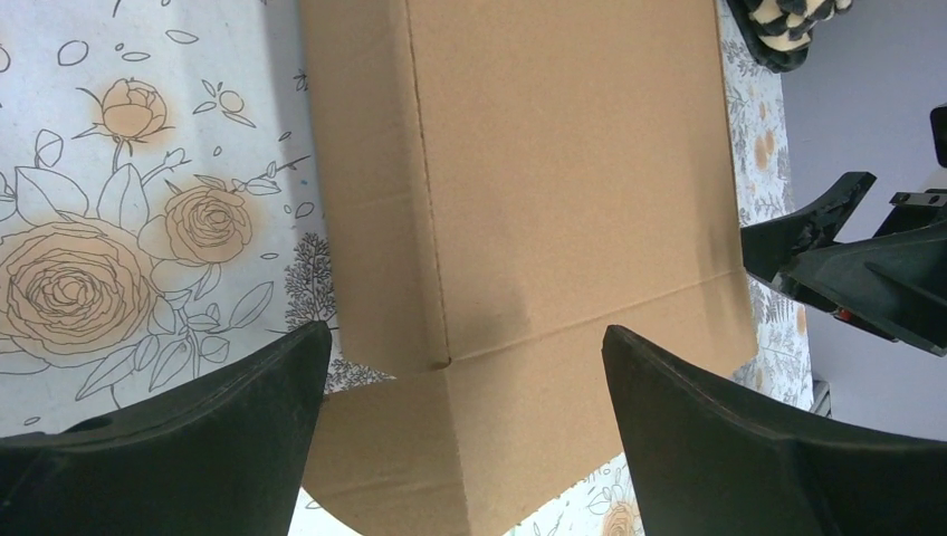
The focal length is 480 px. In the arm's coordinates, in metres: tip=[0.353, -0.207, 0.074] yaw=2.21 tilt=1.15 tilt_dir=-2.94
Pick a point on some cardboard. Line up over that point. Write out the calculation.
Cardboard: pixel (520, 117)
Where the gripper would land: (463, 333)
Error right in the picture: about 0.024 m
Error up in the picture: about 0.077 m
Picture right, in the arm's axes = (cos(yaw), sin(yaw)) = (cos(2.21), sin(2.21)) = (-0.597, 0.803)
Picture up, in the arm's axes = (-sin(yaw), cos(yaw)) = (-0.803, -0.597)
Move = error right * picture right + error up * picture up = 0.024 * (-0.597, 0.803) + 0.077 * (-0.803, -0.597) = (-0.076, -0.027) m
Goal = tip + move = (0.353, -0.207) + (-0.076, -0.027) = (0.277, -0.234) m
Distance to move = sqrt((-0.076)^2 + (-0.027)^2) = 0.081 m
Lined up before moving (within 0.02 m)? 0.081 >= 0.02, so no
